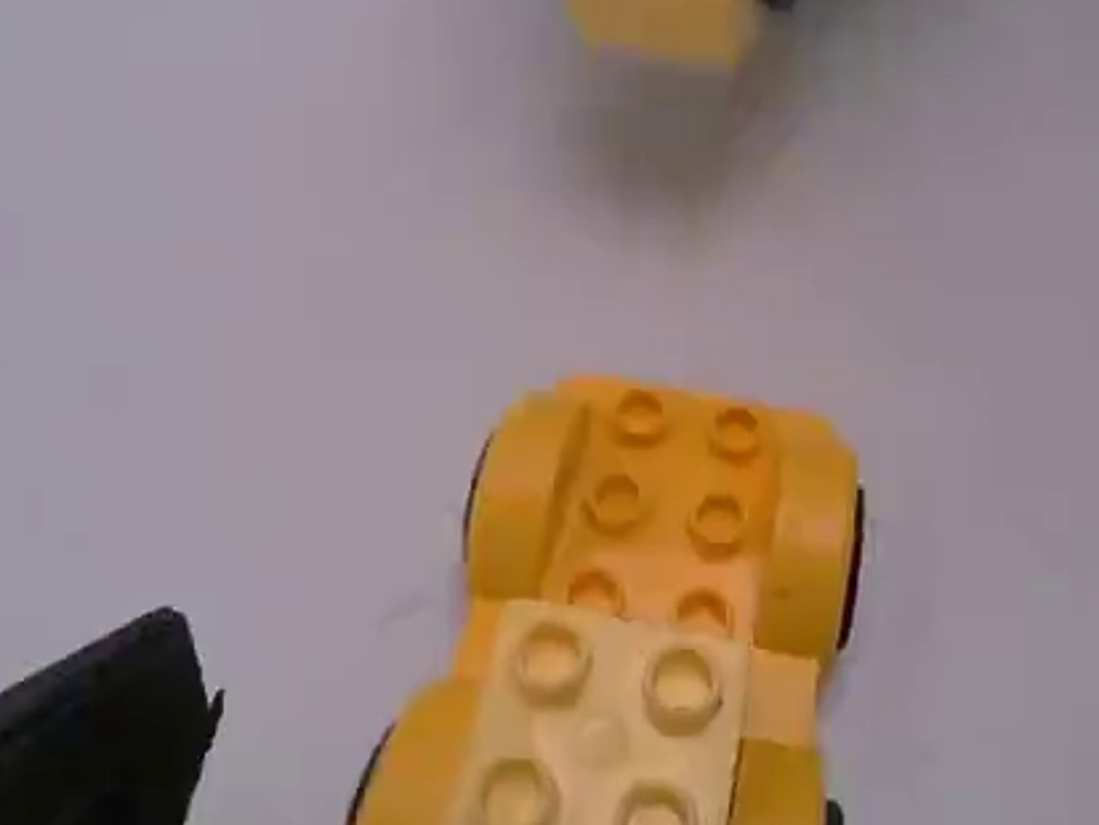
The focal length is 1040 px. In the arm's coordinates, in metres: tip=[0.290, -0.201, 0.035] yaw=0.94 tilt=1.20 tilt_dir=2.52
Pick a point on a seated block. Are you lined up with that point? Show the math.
Seated block: at (594, 767)
Where the gripper would land if lowered straight down: (720, 787)
Error right in the image ~ -0.015 m
Error up in the image ~ 0.002 m
Image right, in the arm's axes = (cos(yaw), sin(yaw)) = (cos(0.94), sin(0.94)) = (0.590, 0.808)
Image up, in the arm's axes = (-sin(yaw), cos(yaw)) = (-0.808, 0.590)
Move = error right * image right + error up * image up = -0.015 * (0.590, 0.808) + 0.002 * (-0.808, 0.590) = (-0.010, -0.011) m
New position = tip + move = (0.290, -0.201) + (-0.010, -0.011) = (0.280, -0.212) m
Distance to move = sqrt((-0.010)**2 + (-0.011)**2) = 0.015 m
Lined up (within 0.02 m)? 0.015 < 0.02, so yes
